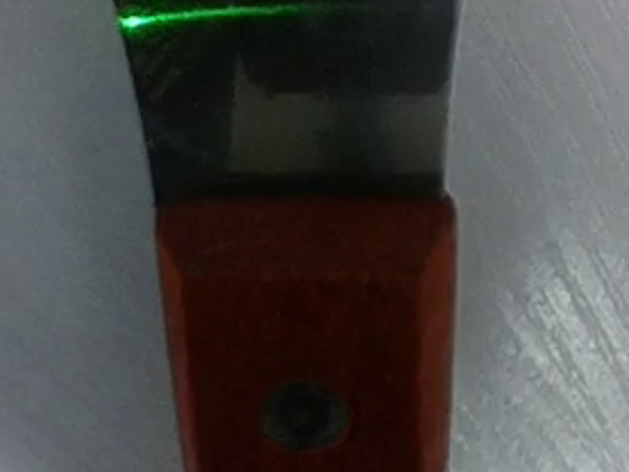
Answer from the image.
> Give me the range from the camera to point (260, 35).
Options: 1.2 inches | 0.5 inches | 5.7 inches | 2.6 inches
2.6 inches
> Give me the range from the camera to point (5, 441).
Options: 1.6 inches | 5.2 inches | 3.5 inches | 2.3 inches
3.5 inches
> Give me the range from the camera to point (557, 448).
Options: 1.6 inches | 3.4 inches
3.4 inches
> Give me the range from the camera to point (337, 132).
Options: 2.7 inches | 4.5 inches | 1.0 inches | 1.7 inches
2.7 inches
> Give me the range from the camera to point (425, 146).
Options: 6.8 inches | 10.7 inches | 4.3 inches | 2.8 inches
2.8 inches
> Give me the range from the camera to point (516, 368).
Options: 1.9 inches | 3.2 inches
3.2 inches
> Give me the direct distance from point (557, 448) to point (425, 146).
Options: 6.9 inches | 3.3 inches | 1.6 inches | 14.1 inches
1.6 inches
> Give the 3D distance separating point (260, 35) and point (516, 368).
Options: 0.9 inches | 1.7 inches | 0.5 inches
1.7 inches
